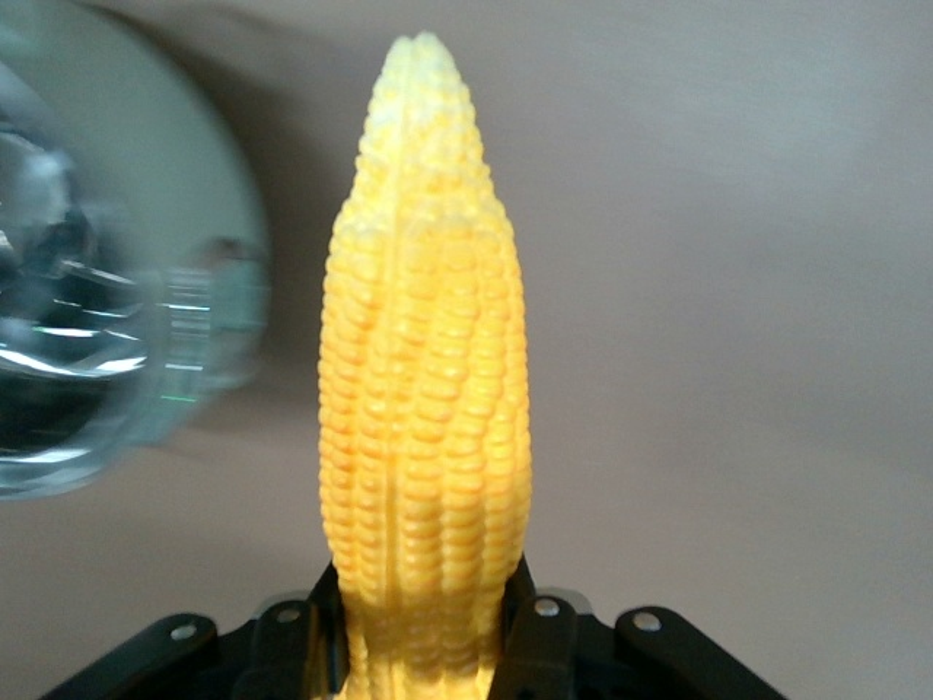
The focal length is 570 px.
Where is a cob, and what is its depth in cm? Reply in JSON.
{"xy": [426, 444], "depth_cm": 10.9}
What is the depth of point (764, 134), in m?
0.311
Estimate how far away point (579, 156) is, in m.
0.324
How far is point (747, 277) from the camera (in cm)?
34.7
